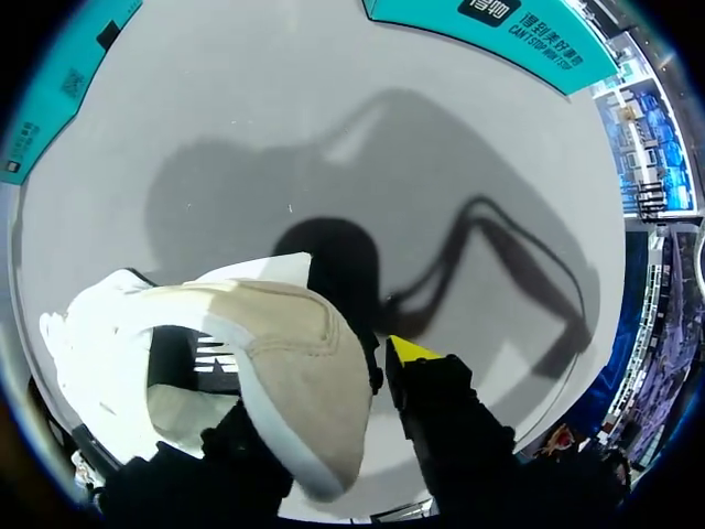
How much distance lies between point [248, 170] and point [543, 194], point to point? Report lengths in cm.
27.6 cm
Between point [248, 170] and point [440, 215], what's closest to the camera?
point [248, 170]
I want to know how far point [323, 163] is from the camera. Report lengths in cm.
14.6 cm
